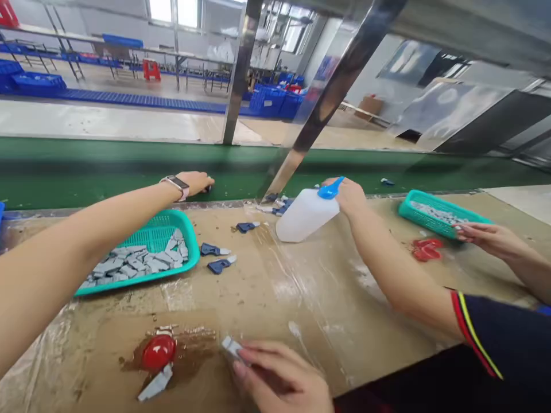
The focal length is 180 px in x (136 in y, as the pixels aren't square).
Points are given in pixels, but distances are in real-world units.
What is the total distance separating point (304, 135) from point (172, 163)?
1.575 ft

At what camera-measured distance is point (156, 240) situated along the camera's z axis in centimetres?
30.8

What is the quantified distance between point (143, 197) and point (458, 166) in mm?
2492

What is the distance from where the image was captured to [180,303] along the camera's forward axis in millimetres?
248

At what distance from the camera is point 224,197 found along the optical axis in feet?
1.52

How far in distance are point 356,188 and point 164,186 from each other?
414mm

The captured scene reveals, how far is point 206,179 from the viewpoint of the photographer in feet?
1.34

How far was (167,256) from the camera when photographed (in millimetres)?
271

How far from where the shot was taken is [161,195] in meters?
0.27

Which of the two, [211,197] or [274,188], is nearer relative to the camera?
[211,197]

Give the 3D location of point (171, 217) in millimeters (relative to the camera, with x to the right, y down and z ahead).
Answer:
(-198, 27, 316)

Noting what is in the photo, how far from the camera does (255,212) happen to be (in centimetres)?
44.7

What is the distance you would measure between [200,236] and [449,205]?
0.79 metres

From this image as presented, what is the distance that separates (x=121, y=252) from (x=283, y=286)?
0.29m

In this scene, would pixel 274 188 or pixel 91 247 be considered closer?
pixel 91 247

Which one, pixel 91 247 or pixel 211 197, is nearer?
pixel 91 247

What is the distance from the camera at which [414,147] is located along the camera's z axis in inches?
57.06

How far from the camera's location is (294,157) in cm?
34.3

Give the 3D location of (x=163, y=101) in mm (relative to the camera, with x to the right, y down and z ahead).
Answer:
(-1919, -2405, 2855)

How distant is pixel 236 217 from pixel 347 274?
270 mm

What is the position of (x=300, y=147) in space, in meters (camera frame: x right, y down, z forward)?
(0.039, -0.132, 0.333)
